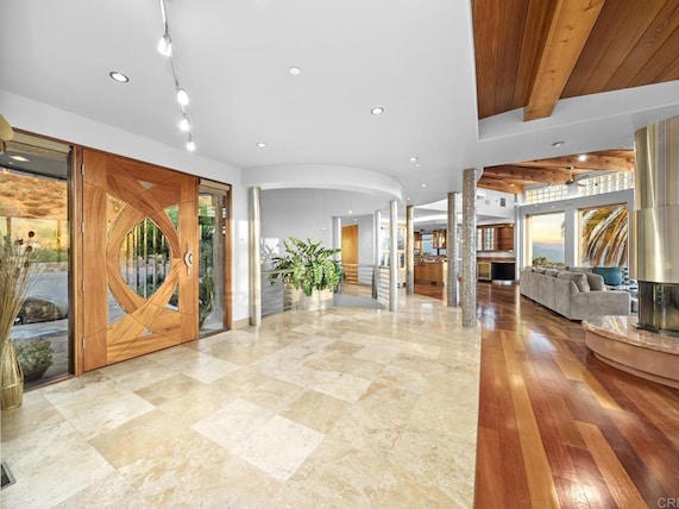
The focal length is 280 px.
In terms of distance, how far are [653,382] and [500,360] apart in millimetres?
1300

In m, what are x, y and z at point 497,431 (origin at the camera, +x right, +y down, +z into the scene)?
(1.16, 1.31, 2.17)

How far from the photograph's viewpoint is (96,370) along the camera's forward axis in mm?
2968

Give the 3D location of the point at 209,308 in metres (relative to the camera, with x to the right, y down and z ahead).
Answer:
(-2.11, 0.87, 4.45)

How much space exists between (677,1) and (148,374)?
5.37 m

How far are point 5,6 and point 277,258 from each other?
552cm

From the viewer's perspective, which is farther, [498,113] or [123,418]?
[498,113]

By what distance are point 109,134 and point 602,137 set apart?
579 centimetres

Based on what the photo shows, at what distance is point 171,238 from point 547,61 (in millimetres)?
4404

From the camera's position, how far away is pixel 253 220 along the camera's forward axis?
15.7 feet

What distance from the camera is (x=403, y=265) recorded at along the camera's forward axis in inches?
448

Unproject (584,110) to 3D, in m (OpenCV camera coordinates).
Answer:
(2.62, -1.56, 3.22)

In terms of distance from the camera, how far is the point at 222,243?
15.0 feet

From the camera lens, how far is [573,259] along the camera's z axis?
32.2ft

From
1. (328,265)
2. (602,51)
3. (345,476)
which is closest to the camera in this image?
(345,476)

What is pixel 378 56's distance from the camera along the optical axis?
2.11m

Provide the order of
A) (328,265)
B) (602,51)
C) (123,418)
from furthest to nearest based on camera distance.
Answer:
(328,265), (602,51), (123,418)

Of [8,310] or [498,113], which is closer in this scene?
[8,310]

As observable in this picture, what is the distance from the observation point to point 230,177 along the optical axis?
4.56 metres

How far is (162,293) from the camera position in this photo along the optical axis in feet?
12.0

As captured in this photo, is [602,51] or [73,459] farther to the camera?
[602,51]

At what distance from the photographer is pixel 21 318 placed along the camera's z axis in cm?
279

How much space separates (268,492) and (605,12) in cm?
392
